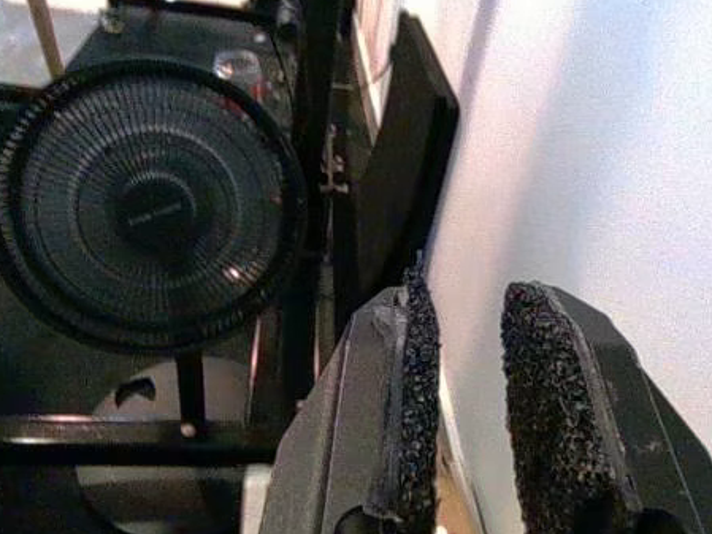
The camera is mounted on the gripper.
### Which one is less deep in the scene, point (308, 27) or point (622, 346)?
point (622, 346)

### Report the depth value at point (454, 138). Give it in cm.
102.9

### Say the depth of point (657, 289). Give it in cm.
48.2

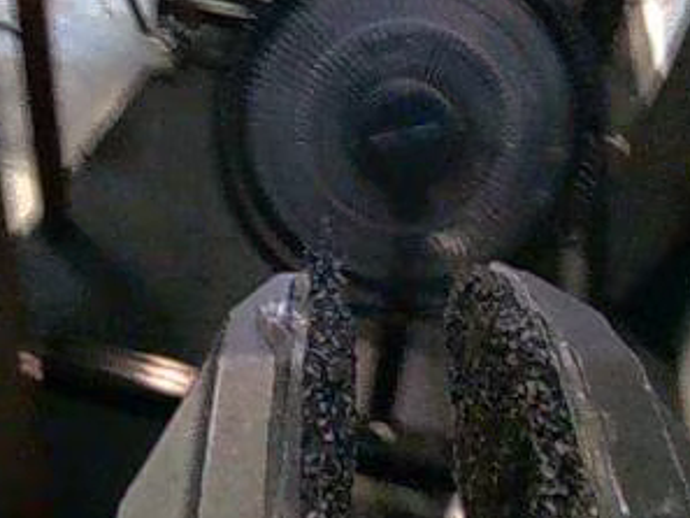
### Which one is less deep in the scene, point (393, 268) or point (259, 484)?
point (259, 484)

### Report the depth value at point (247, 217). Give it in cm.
81.7

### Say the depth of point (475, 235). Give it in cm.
82.6

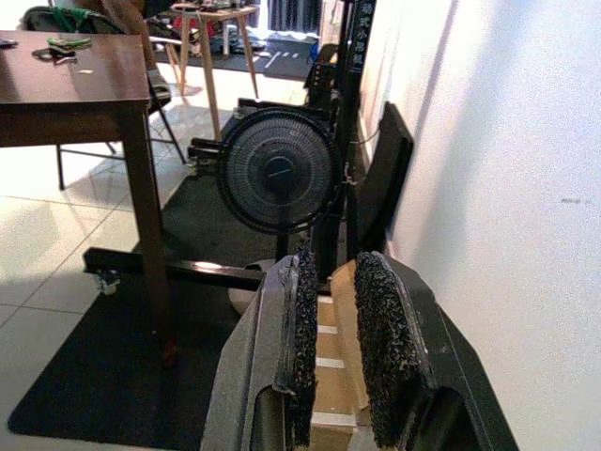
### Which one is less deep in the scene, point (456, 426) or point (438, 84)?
point (456, 426)

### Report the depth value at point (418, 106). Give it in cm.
125.8

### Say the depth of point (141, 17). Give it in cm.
144.3

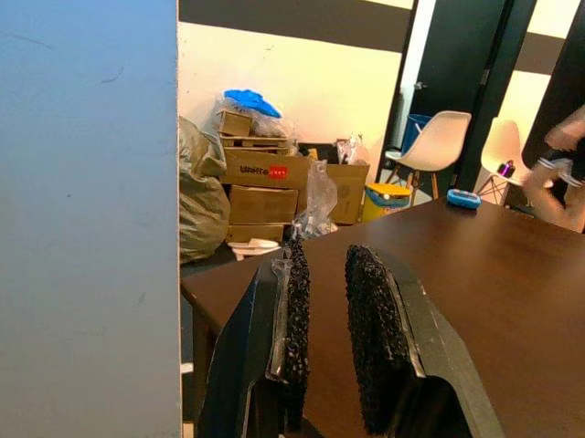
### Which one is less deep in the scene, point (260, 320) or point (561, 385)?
point (260, 320)

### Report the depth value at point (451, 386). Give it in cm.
6.5

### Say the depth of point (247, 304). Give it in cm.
8.2

